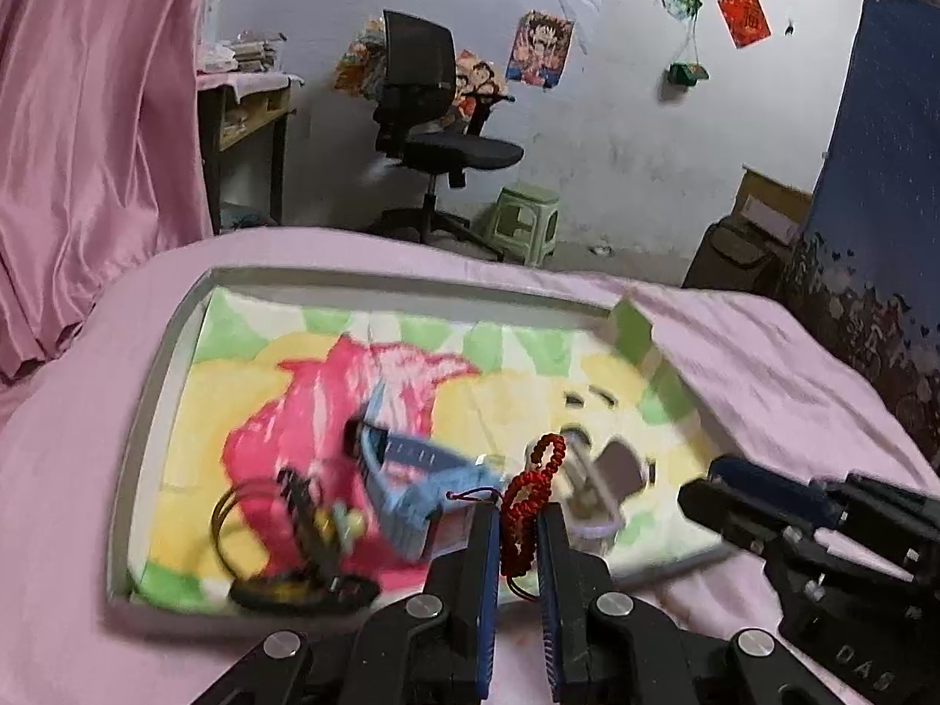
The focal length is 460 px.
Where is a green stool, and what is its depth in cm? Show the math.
Position in the image: (525, 214)
Edge pixels: (491, 213), (555, 233)
Span in the image = sqrt((555 - 491)**2 + (233 - 213)**2) = 67 px
Actual span ~ 29.0 cm
Depth = focal length * actual span / span in the image = 460 * 29.0 / 67 = 199.1 cm
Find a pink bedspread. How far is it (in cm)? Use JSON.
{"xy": [774, 386], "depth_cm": 43.9}
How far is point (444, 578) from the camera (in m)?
0.088
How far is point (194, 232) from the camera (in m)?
0.641
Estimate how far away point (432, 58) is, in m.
1.354
